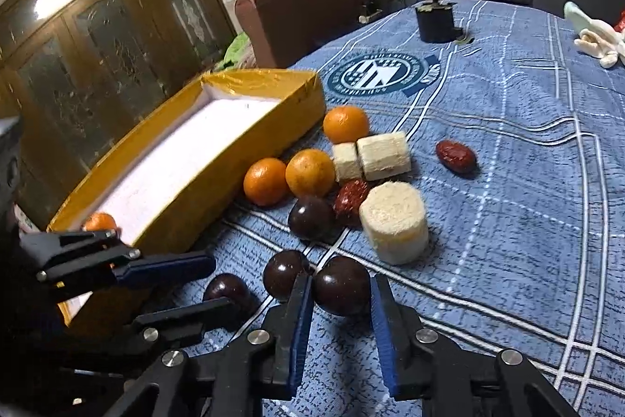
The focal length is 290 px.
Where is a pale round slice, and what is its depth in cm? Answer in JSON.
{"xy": [392, 212], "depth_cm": 13.3}
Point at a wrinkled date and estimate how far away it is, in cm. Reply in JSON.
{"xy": [353, 191], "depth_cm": 16.7}
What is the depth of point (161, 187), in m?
0.254
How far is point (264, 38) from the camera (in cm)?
108.9
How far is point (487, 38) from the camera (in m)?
0.305
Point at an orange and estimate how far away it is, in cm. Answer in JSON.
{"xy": [346, 124], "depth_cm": 20.4}
